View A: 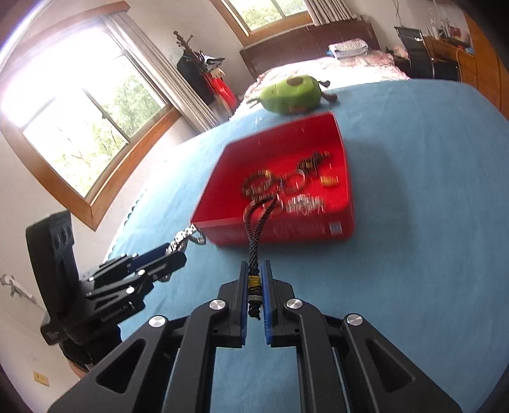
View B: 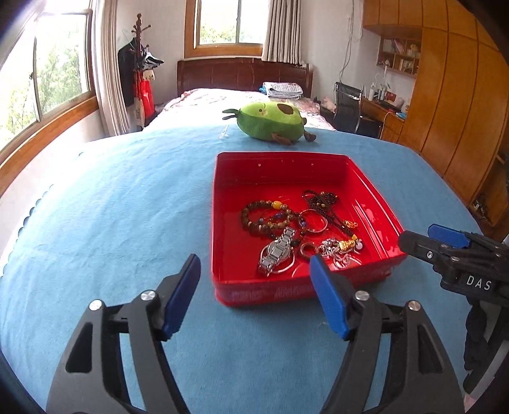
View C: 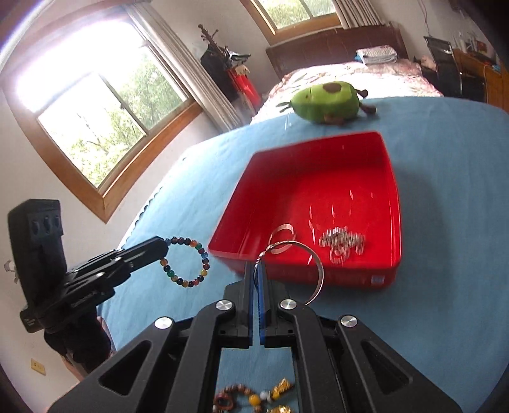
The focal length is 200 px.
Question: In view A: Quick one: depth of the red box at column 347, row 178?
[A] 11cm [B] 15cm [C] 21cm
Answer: [C] 21cm

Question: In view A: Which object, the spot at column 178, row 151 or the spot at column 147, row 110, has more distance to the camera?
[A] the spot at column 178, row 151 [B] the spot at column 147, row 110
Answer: [B] the spot at column 147, row 110

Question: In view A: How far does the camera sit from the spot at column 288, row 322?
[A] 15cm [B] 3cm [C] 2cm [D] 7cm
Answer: [D] 7cm

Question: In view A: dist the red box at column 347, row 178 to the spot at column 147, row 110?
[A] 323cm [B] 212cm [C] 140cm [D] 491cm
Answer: [B] 212cm

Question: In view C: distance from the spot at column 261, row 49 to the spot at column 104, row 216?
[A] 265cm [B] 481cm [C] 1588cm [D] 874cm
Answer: [A] 265cm

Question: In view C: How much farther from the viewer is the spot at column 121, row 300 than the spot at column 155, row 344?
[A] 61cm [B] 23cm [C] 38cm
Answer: [C] 38cm

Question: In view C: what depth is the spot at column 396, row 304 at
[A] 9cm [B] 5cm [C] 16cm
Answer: [C] 16cm

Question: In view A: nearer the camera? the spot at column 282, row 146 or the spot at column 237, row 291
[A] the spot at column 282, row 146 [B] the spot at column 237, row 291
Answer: [B] the spot at column 237, row 291

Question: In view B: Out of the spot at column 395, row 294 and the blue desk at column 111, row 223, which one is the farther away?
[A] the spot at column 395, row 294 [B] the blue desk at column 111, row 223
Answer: [B] the blue desk at column 111, row 223

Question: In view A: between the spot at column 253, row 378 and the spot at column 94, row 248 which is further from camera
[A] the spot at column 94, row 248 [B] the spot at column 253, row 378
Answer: [A] the spot at column 94, row 248

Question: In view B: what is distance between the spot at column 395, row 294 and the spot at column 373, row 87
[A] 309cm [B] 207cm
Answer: [A] 309cm

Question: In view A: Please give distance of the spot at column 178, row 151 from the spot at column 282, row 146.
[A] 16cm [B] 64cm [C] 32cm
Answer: [B] 64cm

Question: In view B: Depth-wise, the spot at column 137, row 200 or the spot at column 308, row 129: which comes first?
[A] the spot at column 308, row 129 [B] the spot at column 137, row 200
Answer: [B] the spot at column 137, row 200

